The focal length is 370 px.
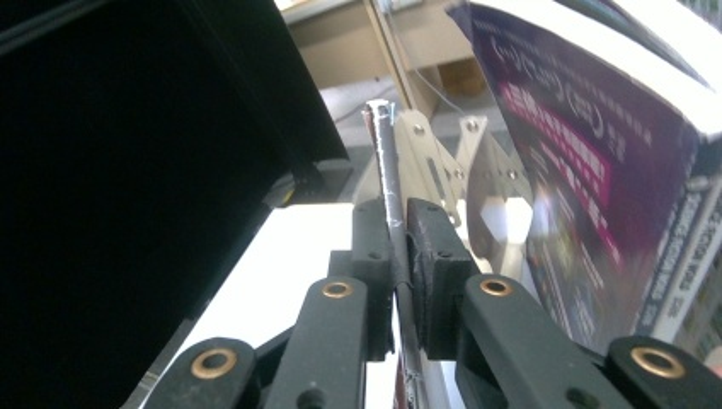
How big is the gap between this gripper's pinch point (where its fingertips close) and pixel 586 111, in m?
0.092

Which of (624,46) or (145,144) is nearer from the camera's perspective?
(624,46)

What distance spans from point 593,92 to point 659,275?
63 mm

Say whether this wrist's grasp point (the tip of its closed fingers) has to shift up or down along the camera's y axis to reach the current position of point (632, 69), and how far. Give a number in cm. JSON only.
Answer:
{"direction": "up", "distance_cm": 4.5}

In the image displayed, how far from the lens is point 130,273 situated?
1156mm

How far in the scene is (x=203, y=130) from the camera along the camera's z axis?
4.573 ft

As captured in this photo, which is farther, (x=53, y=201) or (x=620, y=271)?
(x=53, y=201)

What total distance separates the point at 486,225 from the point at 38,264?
3.761 ft

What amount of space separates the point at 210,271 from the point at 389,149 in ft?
4.843

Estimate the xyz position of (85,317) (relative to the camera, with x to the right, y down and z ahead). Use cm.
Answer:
(-78.3, 32.1, 104.7)

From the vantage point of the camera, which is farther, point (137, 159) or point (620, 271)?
point (137, 159)

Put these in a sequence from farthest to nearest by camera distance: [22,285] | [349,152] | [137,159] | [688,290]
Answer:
[349,152]
[137,159]
[22,285]
[688,290]

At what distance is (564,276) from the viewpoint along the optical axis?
246mm

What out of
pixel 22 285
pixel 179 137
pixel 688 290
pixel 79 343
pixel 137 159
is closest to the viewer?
pixel 688 290

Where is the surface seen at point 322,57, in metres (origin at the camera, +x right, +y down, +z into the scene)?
(-0.174, -0.681, 1.699)

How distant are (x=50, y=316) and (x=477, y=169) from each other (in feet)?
3.898

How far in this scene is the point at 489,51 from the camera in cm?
22.5

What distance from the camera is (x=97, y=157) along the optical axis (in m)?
1.076

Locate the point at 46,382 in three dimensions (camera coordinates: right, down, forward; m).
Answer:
(-0.826, 0.467, 0.969)

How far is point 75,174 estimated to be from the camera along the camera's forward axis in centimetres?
102.7

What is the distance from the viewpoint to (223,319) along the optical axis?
48.6 cm

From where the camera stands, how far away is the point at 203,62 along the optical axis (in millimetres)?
1382

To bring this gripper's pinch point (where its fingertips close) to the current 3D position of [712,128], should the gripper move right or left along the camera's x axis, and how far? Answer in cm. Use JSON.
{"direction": "right", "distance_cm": 6.8}

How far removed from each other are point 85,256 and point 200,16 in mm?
856

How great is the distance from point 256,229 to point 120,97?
0.734 metres

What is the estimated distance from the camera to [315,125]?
5.097 ft

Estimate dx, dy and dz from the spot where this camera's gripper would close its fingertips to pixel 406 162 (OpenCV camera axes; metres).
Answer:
(0.034, -0.046, 0.234)
